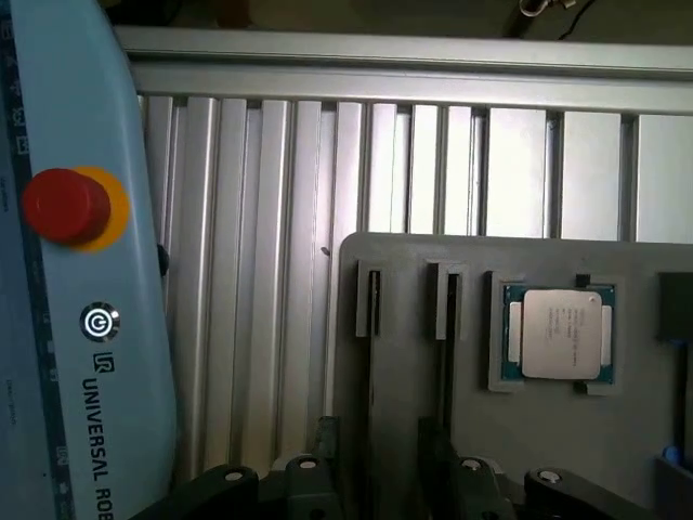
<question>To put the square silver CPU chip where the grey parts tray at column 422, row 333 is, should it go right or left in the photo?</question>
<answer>left</answer>
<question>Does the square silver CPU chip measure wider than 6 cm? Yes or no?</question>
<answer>no</answer>
